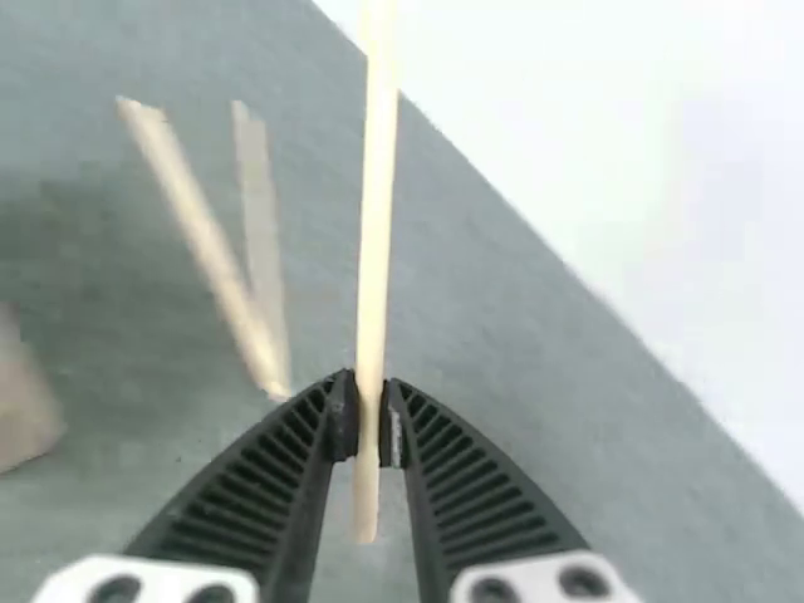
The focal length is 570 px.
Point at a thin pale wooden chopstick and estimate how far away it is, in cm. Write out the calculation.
Pixel: (148, 126)
Endpoints: (136, 102), (274, 377)
Span in the image = √((274 − 136)² + (377 − 102)²) = 308 px
Actual span ≈ 20.2 cm
Depth = focal length × actual span ÷ span in the image = 570 × 20.2 ÷ 308 = 37.4 cm
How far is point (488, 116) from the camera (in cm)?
48.8
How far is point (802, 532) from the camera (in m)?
0.479
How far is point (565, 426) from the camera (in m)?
0.414
